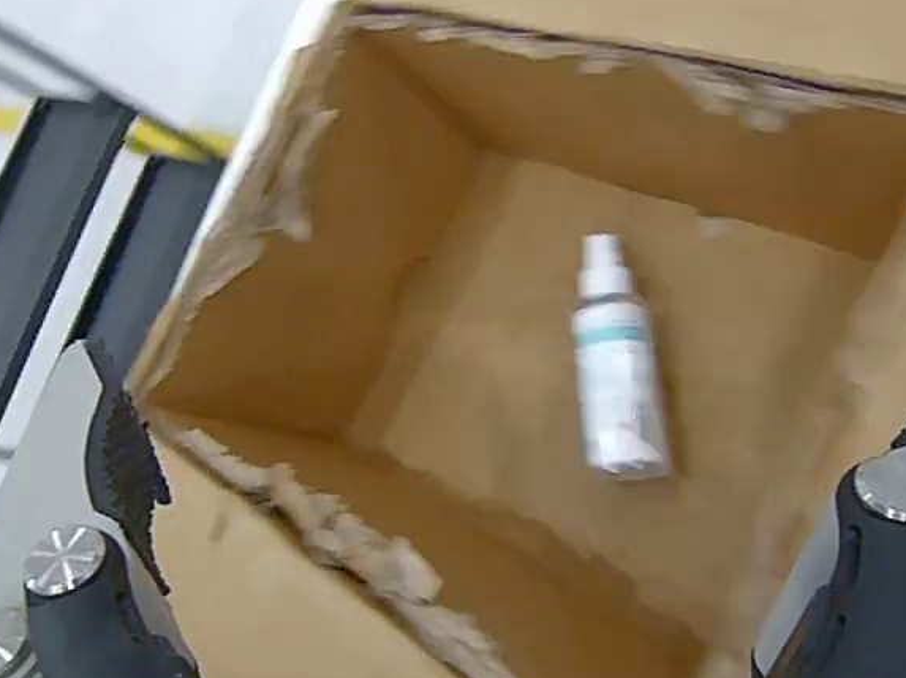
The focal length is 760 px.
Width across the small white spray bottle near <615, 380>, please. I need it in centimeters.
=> The small white spray bottle near <615, 380>: about 4.1 centimeters.
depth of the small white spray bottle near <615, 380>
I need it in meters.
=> The depth is 0.376 meters.
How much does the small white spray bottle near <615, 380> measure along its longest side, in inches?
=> Probably 5.0 inches.
